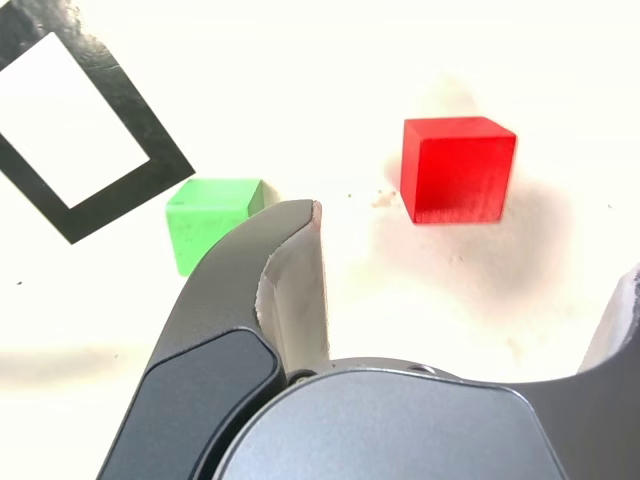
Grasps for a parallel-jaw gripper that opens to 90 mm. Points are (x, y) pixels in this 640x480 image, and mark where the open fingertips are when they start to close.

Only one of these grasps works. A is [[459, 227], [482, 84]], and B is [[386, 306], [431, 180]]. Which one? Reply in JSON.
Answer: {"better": "A", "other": "finger_hits_object"}

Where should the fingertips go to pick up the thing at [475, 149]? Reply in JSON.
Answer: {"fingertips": [[443, 239], [474, 65]]}

